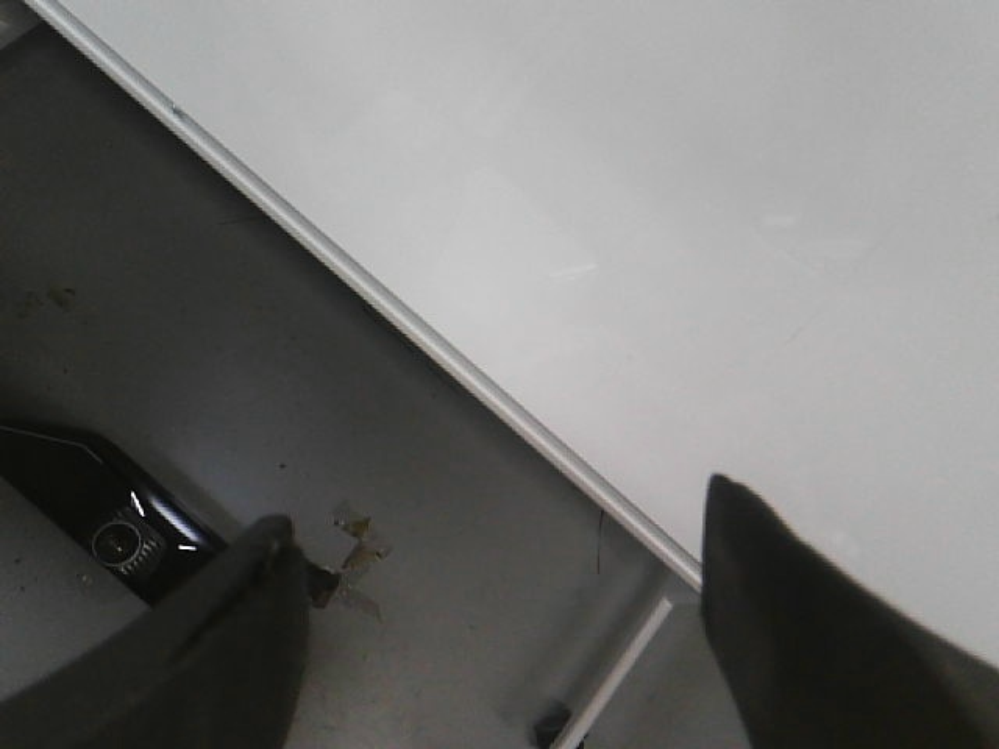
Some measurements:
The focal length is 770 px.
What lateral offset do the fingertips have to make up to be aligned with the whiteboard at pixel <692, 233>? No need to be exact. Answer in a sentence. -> Lining my fingers up with the whiteboard at pixel <692, 233> takes a sideways move of 9 centimetres right.
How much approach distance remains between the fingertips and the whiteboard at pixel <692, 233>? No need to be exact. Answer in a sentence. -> Projected onto the approach axis, the distance from the fingertips to the whiteboard at pixel <692, 233> comes to 26 centimetres.
